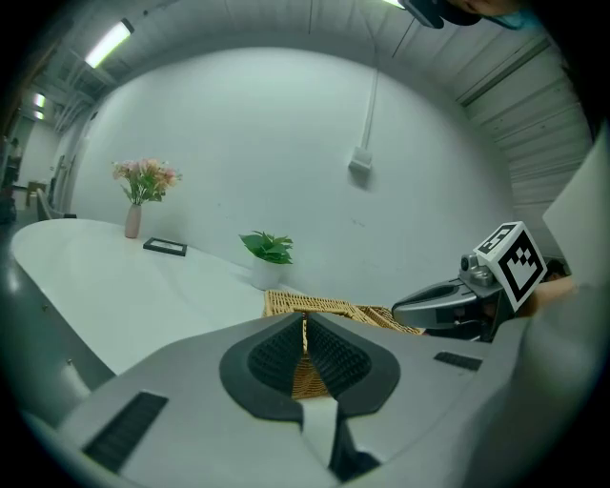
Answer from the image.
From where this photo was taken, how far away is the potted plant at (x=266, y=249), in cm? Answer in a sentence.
The potted plant at (x=266, y=249) appears at a camera distance of 41.3 cm.
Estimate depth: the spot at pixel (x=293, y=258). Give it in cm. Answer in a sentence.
The depth of the spot at pixel (x=293, y=258) is 57.6 cm.
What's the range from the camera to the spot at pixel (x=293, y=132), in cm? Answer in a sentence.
From the lens, the spot at pixel (x=293, y=132) is about 57.3 cm away.
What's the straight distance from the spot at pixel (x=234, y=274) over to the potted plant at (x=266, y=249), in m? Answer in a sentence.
Taking depth into account, the spot at pixel (x=234, y=274) and the potted plant at (x=266, y=249) are 0.164 m apart.
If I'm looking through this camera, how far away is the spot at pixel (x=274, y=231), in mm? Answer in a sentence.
The distance between the lens and the spot at pixel (x=274, y=231) is 574 mm.
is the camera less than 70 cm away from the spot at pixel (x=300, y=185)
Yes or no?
Yes.
